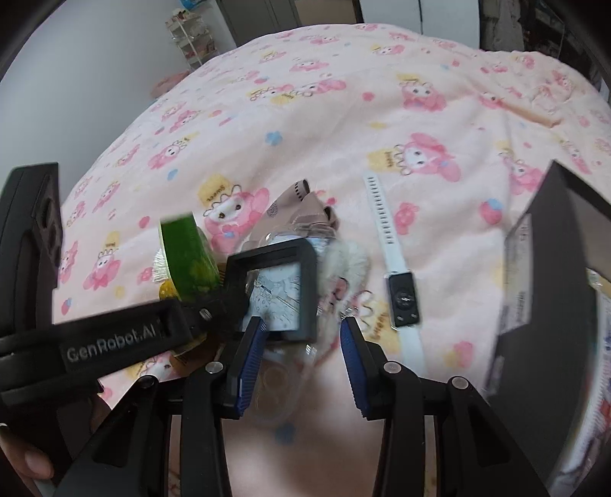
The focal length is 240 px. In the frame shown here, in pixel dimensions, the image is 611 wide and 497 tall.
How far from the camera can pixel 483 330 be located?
0.13m

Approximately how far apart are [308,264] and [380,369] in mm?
91

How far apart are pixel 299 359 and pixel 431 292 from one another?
0.11 metres

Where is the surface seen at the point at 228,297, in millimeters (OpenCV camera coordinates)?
(-49, 23, 148)

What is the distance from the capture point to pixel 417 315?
0.15 m

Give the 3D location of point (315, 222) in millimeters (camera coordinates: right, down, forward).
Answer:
(10, -30, 178)

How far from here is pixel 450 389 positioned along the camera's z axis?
0.06m

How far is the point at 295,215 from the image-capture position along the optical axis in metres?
0.19

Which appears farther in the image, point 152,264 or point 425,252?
point 152,264

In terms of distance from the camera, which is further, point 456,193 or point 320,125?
point 320,125

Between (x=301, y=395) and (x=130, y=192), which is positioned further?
(x=130, y=192)

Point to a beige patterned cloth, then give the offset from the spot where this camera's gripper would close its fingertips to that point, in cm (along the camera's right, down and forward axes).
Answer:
(302, 210), offset (-0.2, -7.8, 6.1)

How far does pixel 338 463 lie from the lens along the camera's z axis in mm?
107

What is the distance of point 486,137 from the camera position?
0.21 meters

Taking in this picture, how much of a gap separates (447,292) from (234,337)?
0.15m

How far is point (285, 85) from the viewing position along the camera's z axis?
1.151 feet

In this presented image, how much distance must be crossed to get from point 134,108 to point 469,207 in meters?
2.21

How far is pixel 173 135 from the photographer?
362mm
